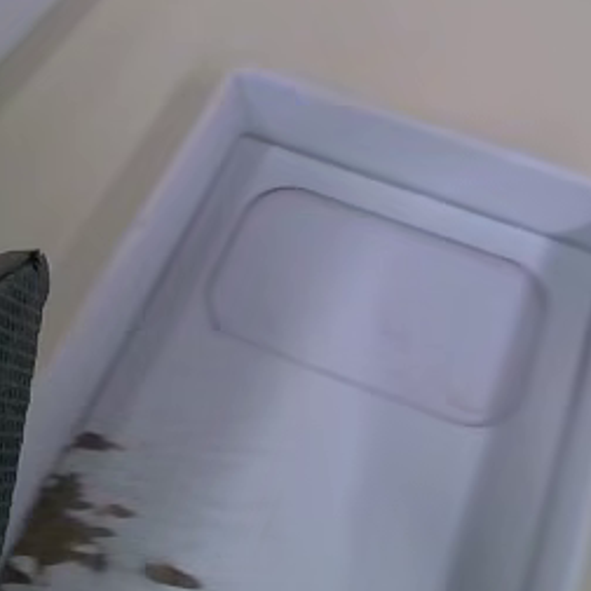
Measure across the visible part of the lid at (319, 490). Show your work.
Physical size ≈ 9.7 cm
Edges: (47, 412), (579, 566)
Apparent size = sqrt((579 - 47)^2 + (566 - 412)^2) = 554 px
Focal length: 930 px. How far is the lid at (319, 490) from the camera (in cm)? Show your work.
Distance = focal length * physical size / apparent size = 930 * 9.7 / 554 = 16.3 cm
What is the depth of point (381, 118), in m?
0.202
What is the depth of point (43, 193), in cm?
20.4
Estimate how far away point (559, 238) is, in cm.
20.6
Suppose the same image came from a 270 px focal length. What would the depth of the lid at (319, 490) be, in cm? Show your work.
Distance = focal length * physical size / apparent size = 270 * 9.7 / 554 = 4.7 cm
